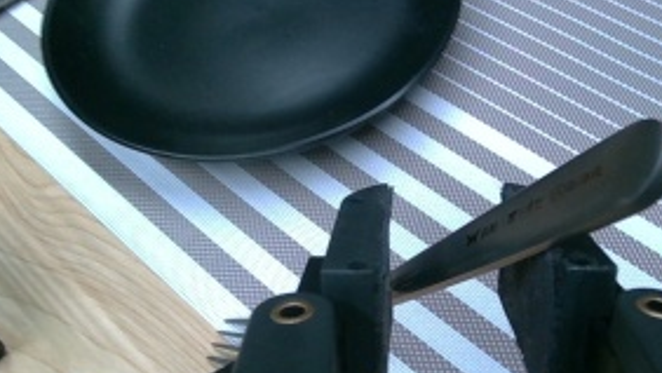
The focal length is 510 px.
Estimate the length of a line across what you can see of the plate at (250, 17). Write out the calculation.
Real size ~ 19.8 cm
Edge pixels: (45, 35), (449, 35)
Size in pixels = 449 - 45 = 404 px
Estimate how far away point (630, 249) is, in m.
0.218
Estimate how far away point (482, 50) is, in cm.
27.3
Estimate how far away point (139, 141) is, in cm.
21.7
